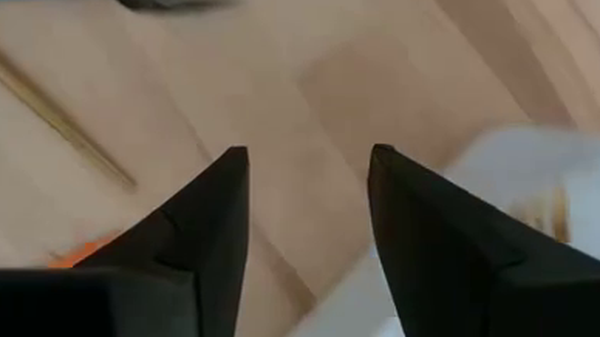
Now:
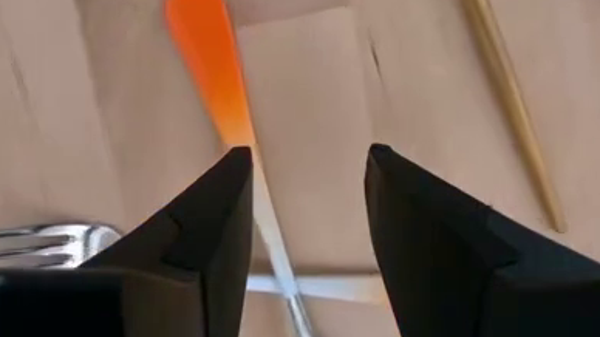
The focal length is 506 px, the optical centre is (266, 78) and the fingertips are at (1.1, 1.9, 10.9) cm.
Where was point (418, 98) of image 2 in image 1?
out of view
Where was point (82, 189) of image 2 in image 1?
out of view
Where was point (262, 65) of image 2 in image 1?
out of view
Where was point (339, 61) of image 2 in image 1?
out of view
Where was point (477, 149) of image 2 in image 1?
[44, 152]
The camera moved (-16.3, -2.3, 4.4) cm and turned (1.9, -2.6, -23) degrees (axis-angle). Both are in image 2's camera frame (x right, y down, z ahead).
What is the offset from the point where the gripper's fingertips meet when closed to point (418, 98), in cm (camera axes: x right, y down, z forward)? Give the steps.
Match in image 1: out of view, so can't triangulate
Estimated depth ≈ 17.2 cm
Right of the camera = (x - centre x) · depth / focal length = (418 - 266) · 17.2 / 506 = 5.2 cm
Down from the camera = (y - centre y) · depth / focal length = (98 - 78) · 17.2 / 506 = 0.7 cm
Offset = (right, down, depth) - fingertips = (5.2, 0.7, 17.2) - (1.1, 1.9, 10.9) = (4.1, -1.2, 6.3) cm
Between the fingers? no
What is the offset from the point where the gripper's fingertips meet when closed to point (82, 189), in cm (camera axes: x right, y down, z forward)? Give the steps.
Match in image 1: out of view, so can't triangulate
Estimated depth ≈ 17.6 cm
Right of the camera = (x - centre x) · depth / focal length = (82 - 266) · 17.6 / 506 = -6.4 cm
Down from the camera = (y - centre y) · depth / focal length = (189 - 78) · 17.6 / 506 = 3.9 cm
Offset = (right, down, depth) - fingertips = (-6.4, 3.9, 17.6) - (1.1, 1.9, 10.9) = (-7.5, 2.0, 6.7) cm
Between the fingers? no
